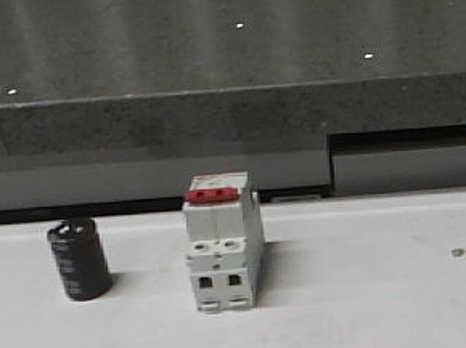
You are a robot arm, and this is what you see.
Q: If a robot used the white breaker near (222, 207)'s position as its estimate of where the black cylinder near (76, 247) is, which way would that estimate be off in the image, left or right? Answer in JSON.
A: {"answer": "right"}
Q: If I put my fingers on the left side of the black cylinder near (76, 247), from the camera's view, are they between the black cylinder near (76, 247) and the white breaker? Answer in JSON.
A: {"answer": "no"}
